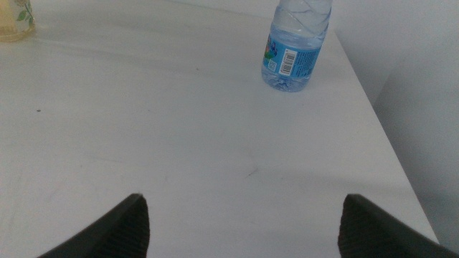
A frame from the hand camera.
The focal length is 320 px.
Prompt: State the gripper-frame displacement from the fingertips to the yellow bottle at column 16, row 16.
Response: left 0.265 meters, then up 0.066 meters, then forward 0.312 meters

